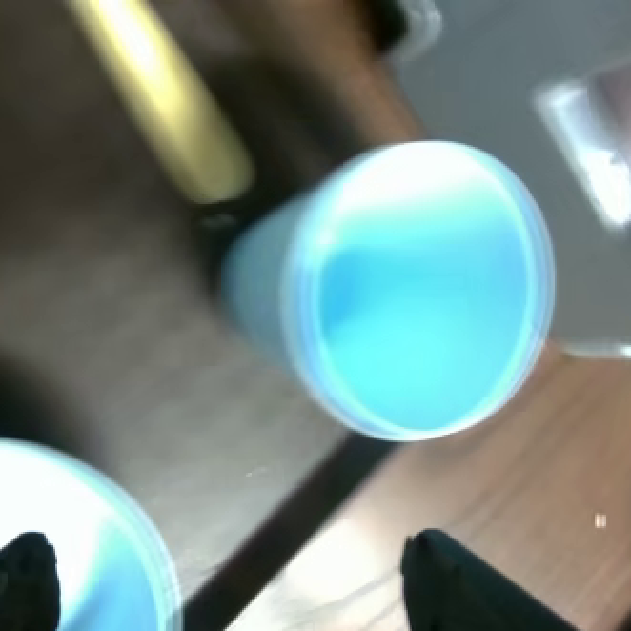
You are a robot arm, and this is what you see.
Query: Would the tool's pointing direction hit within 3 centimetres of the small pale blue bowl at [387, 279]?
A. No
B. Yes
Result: A
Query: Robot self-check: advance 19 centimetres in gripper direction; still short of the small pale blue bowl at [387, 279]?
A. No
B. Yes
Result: A
